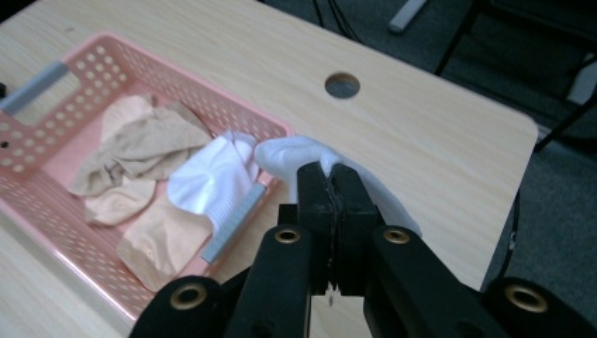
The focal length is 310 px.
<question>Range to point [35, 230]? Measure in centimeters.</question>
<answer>The camera is 26.0 cm from point [35, 230].</answer>
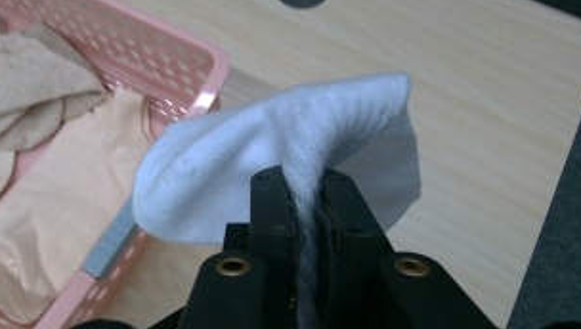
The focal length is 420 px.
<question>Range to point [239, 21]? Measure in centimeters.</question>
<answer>The camera is 35.7 cm from point [239, 21].</answer>
